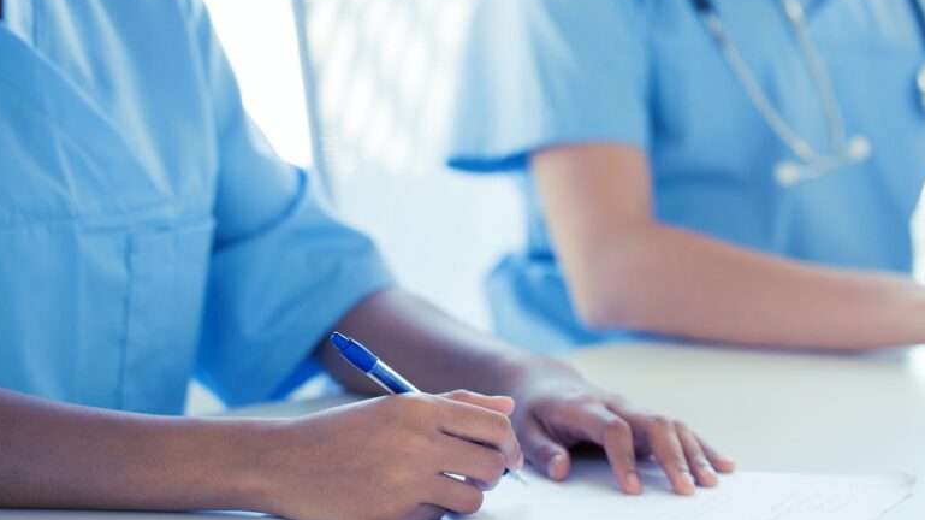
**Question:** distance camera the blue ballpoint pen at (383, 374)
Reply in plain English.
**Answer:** I'd estimate 112.4 centimeters.

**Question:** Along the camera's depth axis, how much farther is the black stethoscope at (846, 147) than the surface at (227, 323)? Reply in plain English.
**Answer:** About 25.3 centimeters.

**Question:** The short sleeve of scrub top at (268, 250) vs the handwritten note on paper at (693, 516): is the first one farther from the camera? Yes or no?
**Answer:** Yes.

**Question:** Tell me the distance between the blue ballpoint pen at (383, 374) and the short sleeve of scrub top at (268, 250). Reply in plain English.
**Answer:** Somewhere around 32.9 centimeters.

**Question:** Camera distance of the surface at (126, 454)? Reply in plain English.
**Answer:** Its depth is about 110.5 centimeters.

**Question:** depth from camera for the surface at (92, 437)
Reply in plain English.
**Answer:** Approximately 110.7 centimeters.

